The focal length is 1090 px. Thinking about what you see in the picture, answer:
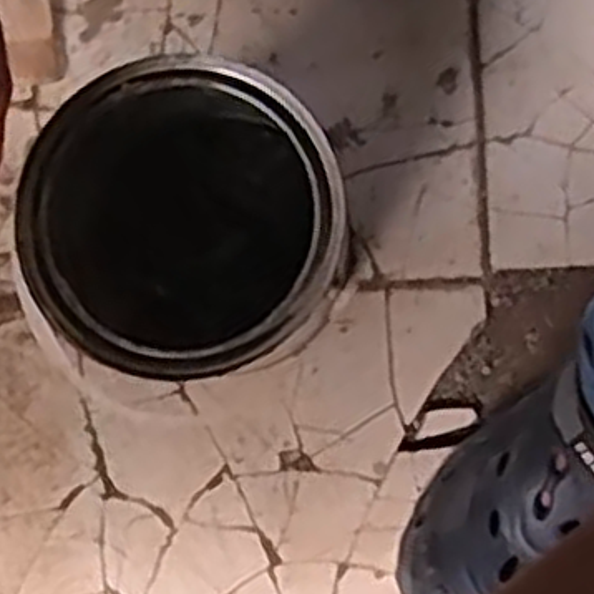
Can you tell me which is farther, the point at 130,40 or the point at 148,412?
the point at 130,40

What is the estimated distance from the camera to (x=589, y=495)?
1.858ft

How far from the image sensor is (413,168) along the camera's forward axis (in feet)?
2.16

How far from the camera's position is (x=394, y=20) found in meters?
0.66

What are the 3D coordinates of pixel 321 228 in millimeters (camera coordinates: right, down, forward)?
(11, -32, 509)

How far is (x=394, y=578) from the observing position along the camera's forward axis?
0.65 meters

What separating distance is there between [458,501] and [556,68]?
0.26 metres

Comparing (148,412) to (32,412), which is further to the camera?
(32,412)

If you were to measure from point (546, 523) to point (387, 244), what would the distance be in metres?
0.18

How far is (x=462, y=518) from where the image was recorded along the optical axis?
1.986 feet

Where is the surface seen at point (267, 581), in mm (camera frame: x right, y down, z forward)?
(-16, 165, 661)

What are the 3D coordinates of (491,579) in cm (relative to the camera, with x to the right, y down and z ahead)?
(10.5, 15.0, 59.5)

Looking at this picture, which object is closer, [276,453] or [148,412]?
[148,412]

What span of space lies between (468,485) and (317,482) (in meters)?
0.10

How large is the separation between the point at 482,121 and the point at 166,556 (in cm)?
31.8

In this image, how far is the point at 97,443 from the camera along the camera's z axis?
669 mm

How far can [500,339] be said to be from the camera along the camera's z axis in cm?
65.6

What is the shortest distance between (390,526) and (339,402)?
78 millimetres

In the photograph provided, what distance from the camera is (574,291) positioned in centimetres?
65.0

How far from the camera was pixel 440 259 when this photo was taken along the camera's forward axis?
0.66m

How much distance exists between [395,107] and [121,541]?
11.98 inches
